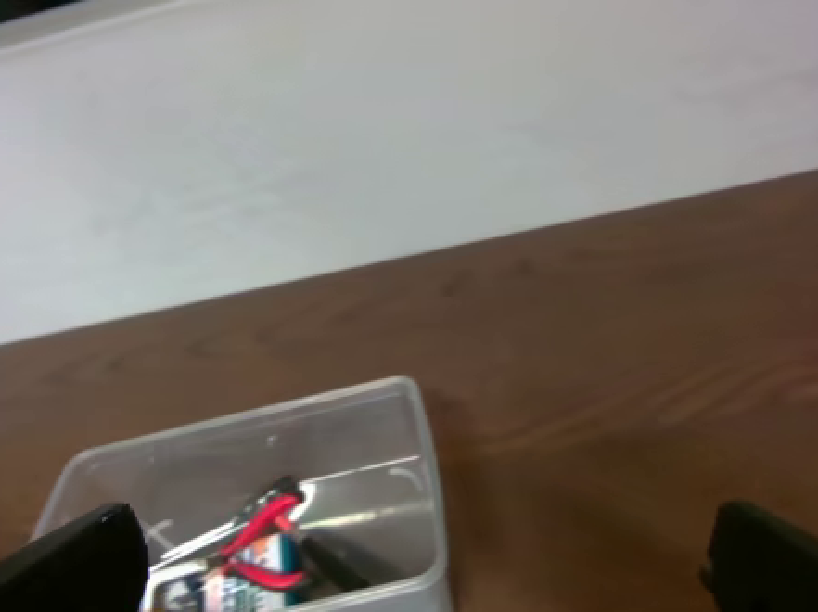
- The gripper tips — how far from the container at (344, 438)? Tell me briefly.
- Roughly 45.0 centimetres.
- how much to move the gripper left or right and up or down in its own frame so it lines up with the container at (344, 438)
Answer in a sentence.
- Go 6.6 centimetres to the left and 23.8 centimetres down.
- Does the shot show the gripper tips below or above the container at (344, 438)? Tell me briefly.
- In the shot, the gripper tips are below the container at (344, 438).
